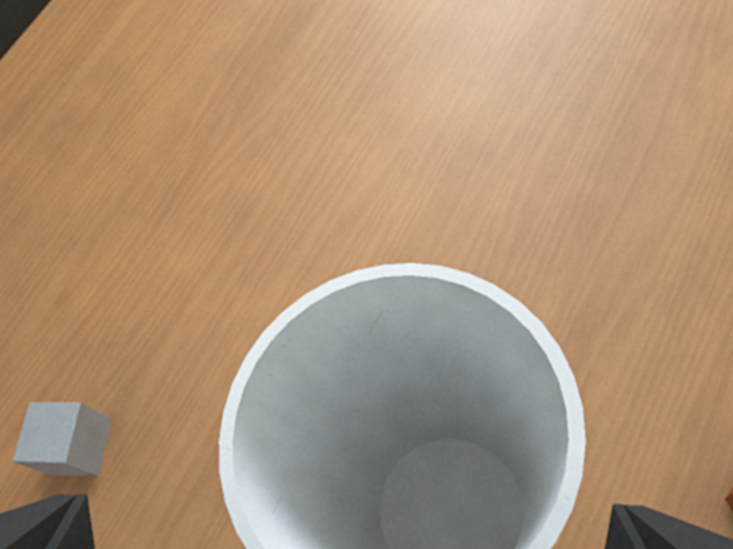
In camera coordinates, the block located at <63, 439> has a depth of 25 centimetres.
The point at <338, 522> appears at a camera distance of 19 centimetres.
Comparing the cup located at <401, 440> with the point at <367, 159>, the nearer to the camera is the cup located at <401, 440>.
The estimated depth of the point at <698, 374> from the camera is 24 centimetres.
